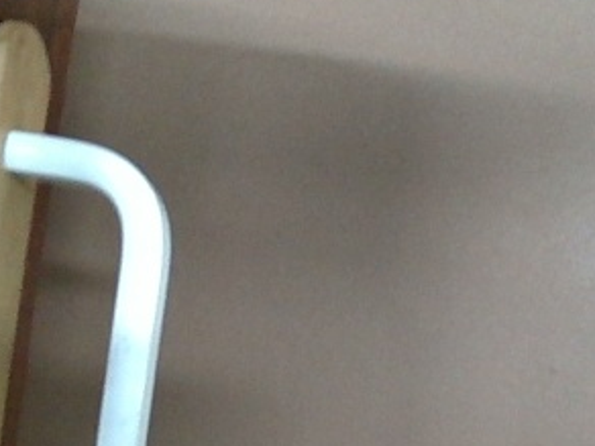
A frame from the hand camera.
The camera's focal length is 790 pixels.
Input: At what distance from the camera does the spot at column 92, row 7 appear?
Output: 31.0cm from the camera.
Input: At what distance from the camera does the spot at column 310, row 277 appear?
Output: 29.3cm from the camera.
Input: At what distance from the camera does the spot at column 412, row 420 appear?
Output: 28.4cm from the camera.
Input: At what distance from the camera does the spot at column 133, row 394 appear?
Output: 14.5cm from the camera.
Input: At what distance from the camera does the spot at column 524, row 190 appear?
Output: 29.2cm from the camera.
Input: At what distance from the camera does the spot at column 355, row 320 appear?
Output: 29.0cm from the camera.
